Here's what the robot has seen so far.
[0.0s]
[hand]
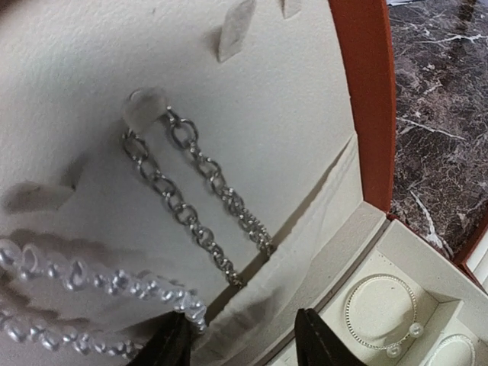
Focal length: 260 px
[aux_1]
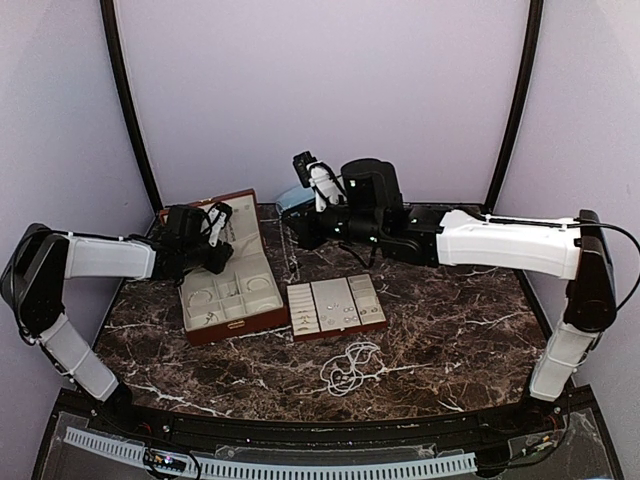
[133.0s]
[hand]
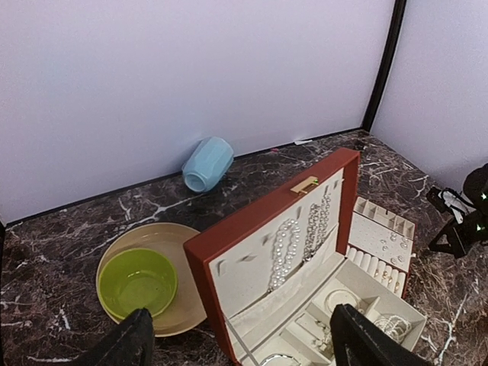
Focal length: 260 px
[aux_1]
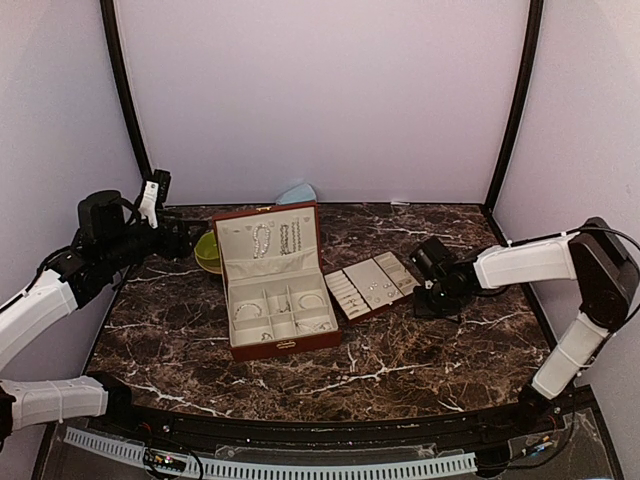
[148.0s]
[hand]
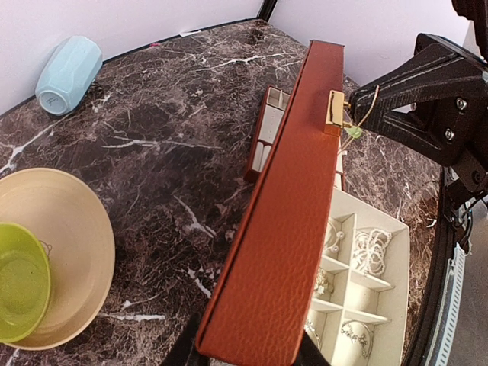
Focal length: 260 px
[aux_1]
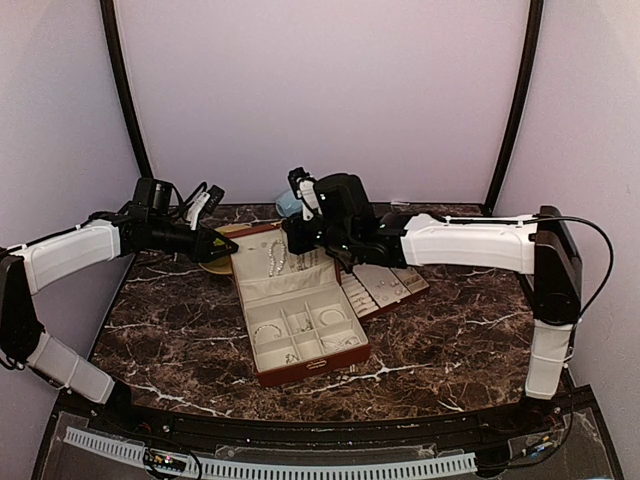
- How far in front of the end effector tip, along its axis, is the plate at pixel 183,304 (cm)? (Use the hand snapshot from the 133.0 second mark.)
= 18.1
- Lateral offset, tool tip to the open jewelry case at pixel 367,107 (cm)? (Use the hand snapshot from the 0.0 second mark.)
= 5.1 right
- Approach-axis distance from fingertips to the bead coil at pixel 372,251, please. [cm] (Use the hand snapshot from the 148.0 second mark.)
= 20.4
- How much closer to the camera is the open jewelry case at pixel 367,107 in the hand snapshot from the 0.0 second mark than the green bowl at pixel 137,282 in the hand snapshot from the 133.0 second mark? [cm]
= 25.8
